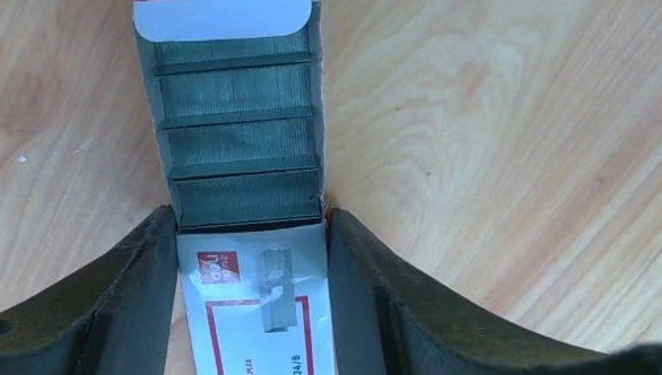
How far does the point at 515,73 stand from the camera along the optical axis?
0.460 ft

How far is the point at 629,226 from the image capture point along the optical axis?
162 mm

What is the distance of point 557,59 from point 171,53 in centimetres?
9.0

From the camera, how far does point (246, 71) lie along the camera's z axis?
12.3 cm

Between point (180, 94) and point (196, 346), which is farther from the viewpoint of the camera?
point (196, 346)

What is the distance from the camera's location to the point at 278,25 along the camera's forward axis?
119 millimetres

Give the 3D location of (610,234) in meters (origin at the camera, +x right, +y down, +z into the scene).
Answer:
(0.074, 0.012, 0.163)

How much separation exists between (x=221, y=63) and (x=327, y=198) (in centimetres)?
4.7

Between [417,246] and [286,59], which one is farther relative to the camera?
[417,246]

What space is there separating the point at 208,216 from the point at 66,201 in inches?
1.61

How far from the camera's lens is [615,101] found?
146mm

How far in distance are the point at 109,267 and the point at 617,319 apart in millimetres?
145

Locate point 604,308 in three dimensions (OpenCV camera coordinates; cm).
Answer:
(7.7, 3.4, 17.4)

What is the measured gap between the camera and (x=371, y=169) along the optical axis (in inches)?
5.82

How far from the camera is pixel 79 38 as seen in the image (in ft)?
0.413

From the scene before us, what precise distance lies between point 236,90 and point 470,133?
0.060 metres

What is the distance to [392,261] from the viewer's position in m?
0.109

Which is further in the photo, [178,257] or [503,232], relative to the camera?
[503,232]

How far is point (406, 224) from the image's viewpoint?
0.156 metres

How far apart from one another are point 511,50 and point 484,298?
0.231 ft

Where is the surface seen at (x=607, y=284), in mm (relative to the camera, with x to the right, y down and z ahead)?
(76, 27, 170)
